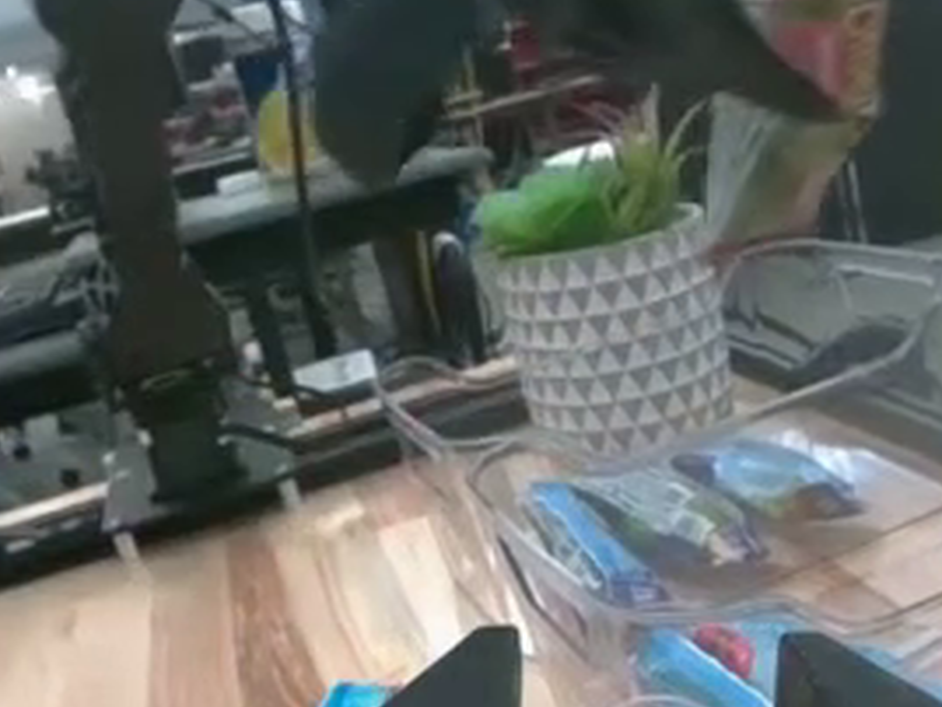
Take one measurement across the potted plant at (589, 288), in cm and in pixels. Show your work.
Real size ~ 12.8 cm
Endpoints: (497, 303), (712, 270)
Size in the image = sqrt((712 - 497)**2 + (303 - 270)**2) = 218 px
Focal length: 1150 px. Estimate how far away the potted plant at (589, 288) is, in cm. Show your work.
Depth = focal length * real size / size in the image = 1150 * 12.8 / 218 = 67.5 cm
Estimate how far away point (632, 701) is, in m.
0.42
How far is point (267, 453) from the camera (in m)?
0.76
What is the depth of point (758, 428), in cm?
63.6
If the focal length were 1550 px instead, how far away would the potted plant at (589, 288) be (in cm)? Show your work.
Depth = focal length * real size / size in the image = 1550 * 12.8 / 218 = 91.0 cm
